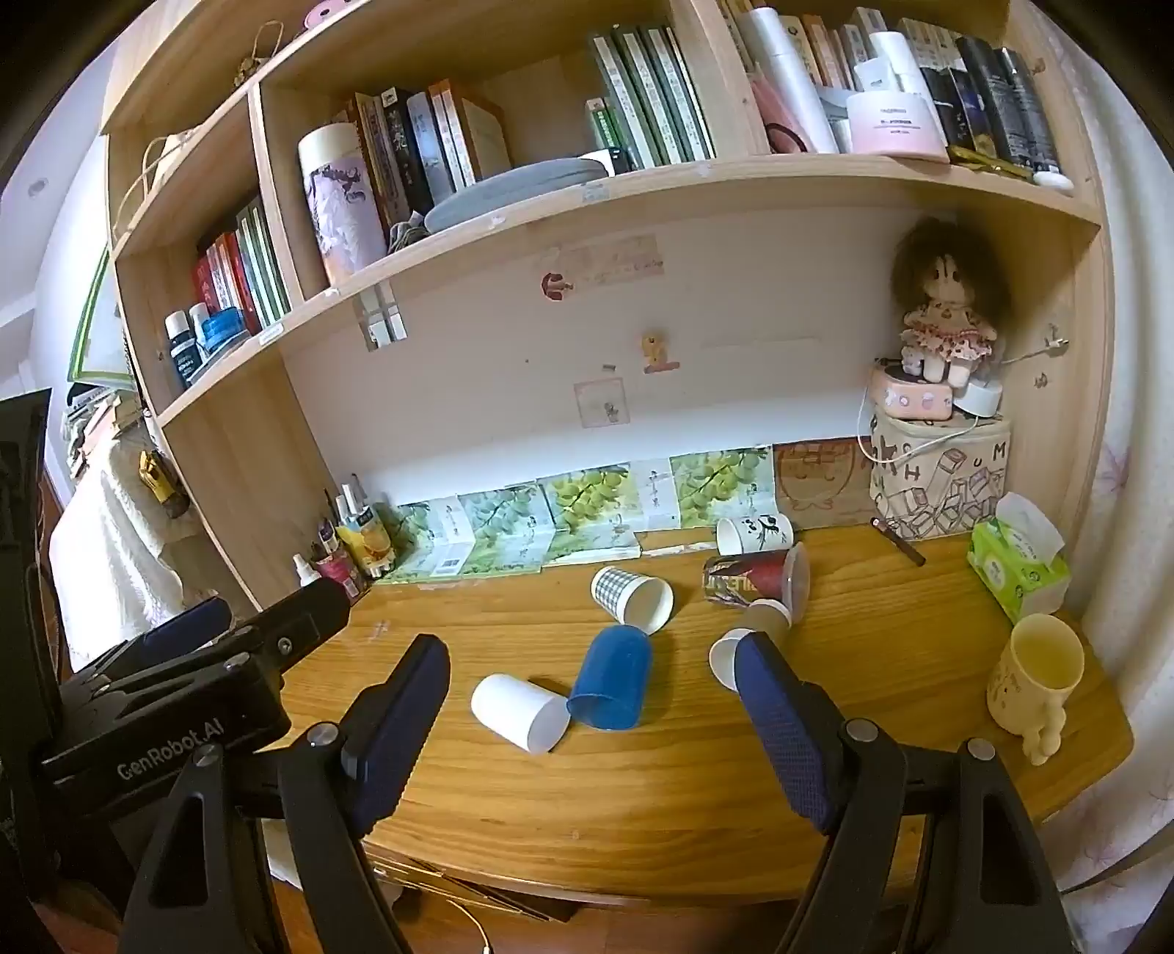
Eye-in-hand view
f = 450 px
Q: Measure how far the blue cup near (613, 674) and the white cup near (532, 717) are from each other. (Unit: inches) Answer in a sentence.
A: Measured point to point, the blue cup near (613, 674) and the white cup near (532, 717) are 3.4 inches apart.
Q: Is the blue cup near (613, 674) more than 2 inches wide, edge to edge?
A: yes
